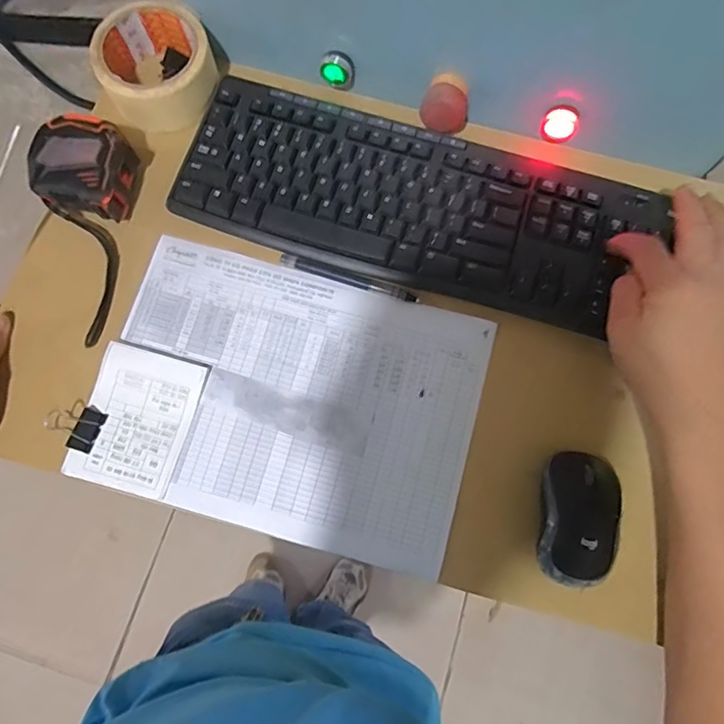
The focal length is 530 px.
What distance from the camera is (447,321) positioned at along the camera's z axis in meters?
0.436

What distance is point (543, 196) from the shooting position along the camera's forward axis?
0.444 meters

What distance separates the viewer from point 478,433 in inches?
16.50

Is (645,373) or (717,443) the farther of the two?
(645,373)

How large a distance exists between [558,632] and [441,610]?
11.39 inches

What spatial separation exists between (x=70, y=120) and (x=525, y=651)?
4.707ft

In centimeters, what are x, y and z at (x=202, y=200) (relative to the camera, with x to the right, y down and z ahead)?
(-13.2, -13.4, 43.7)

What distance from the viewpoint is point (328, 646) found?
0.587 m

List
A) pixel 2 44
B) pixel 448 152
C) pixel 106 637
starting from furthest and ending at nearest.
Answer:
pixel 2 44 → pixel 106 637 → pixel 448 152

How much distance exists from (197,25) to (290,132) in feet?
0.380

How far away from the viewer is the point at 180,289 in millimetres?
440

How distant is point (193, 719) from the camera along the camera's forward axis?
36.2 cm

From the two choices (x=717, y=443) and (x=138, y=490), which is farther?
(x=138, y=490)

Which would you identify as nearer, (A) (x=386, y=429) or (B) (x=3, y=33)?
(A) (x=386, y=429)

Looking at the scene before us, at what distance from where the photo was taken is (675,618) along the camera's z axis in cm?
35.2

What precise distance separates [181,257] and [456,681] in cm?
132.7

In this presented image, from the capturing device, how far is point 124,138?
44.3cm

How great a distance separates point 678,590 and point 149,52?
0.612m

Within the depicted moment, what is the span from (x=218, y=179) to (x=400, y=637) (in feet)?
4.216

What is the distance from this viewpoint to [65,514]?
52.83 inches

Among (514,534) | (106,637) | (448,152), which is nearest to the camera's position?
(514,534)

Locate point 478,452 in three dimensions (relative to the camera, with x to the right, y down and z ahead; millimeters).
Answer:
(91, 71, 415)

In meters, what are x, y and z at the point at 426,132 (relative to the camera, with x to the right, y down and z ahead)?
(0.056, -0.200, 0.460)
